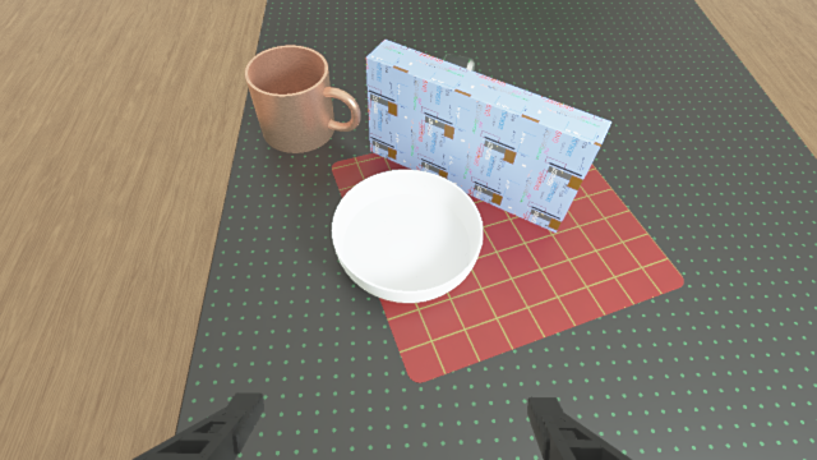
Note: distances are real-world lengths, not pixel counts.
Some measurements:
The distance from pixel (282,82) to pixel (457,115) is 0.23 meters.
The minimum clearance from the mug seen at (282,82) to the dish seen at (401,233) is 0.08 meters.
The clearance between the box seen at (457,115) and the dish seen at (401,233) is 0.02 meters.
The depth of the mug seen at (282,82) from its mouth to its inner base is 0.07 meters.
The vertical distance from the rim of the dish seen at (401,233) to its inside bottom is 0.03 meters.
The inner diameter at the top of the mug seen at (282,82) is 0.08 meters.
